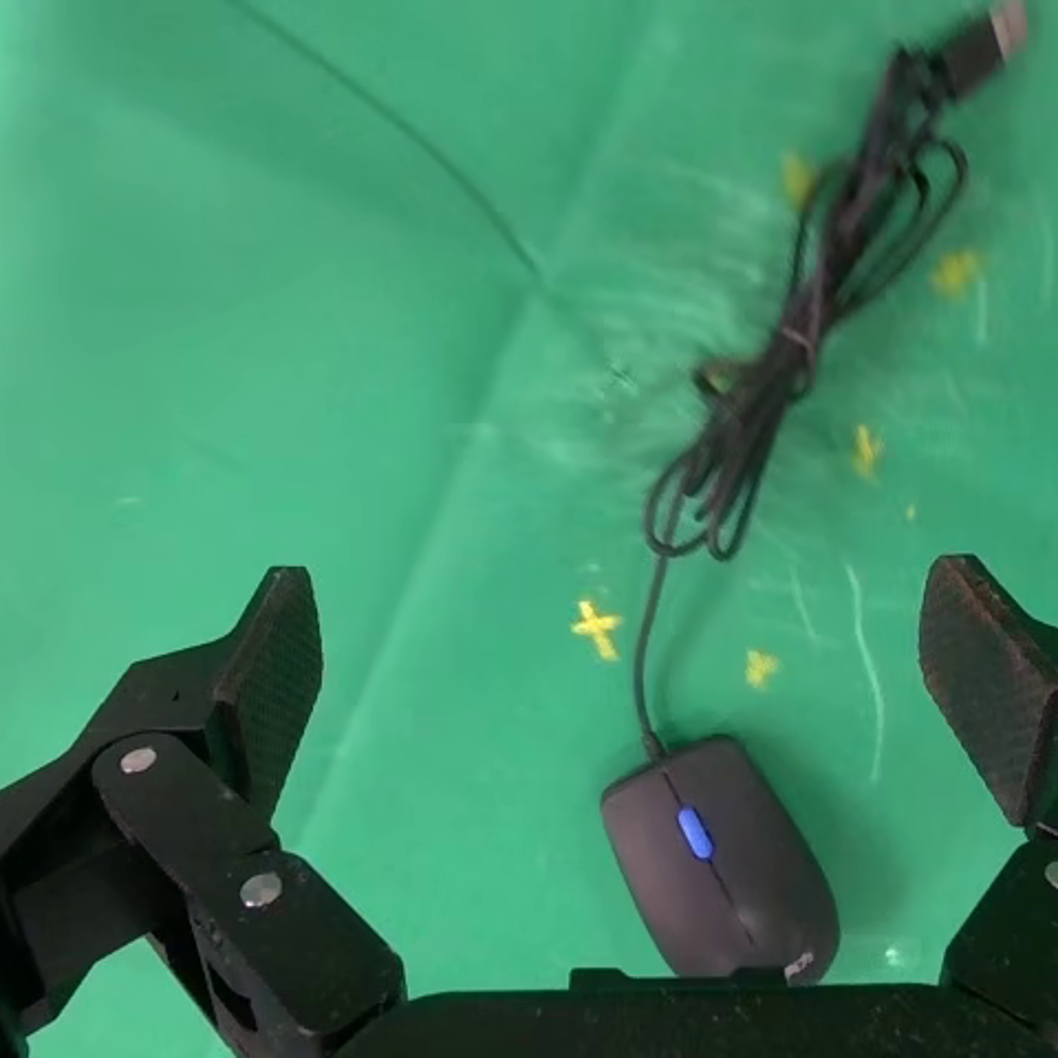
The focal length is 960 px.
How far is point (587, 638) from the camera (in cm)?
30.7
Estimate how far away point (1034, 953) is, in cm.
7.3
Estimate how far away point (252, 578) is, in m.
0.288
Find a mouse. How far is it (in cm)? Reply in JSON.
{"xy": [719, 854], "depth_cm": 30.8}
